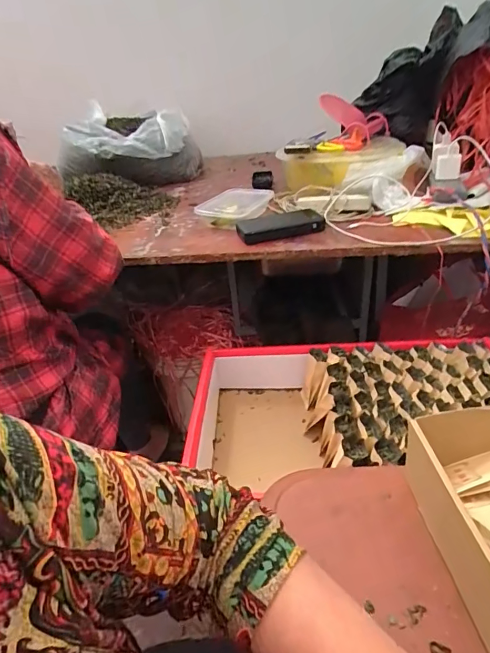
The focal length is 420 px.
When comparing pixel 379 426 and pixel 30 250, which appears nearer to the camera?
pixel 30 250

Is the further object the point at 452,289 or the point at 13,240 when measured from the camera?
the point at 452,289

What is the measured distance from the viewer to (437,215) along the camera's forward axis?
736 millimetres

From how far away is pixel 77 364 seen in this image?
70.3 cm

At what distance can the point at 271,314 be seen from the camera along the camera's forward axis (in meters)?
1.003

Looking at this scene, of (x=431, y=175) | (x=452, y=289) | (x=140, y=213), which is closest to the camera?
(x=431, y=175)

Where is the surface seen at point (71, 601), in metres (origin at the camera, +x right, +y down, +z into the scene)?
(-0.081, 0.127, 0.194)

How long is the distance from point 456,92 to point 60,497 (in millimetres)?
992

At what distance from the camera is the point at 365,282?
0.954 meters

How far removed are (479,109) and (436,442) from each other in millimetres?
708

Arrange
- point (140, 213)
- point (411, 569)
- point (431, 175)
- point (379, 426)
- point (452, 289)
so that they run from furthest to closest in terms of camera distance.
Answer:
point (452, 289) > point (140, 213) > point (431, 175) > point (379, 426) > point (411, 569)

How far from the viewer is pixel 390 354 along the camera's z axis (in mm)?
726

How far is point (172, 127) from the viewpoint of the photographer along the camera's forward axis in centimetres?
114.0

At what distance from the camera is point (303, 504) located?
16.78 inches

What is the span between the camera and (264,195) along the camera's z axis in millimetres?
857

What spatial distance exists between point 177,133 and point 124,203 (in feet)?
1.100

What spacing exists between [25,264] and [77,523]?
43.4 cm

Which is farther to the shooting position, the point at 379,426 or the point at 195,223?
the point at 195,223

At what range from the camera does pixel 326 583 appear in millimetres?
273

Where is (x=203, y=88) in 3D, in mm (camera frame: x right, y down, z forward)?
(-95, -543, 955)

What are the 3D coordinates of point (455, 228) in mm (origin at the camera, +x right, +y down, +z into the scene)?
(360, -167, 715)

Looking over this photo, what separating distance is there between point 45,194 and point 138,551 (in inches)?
18.49

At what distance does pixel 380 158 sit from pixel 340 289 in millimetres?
289
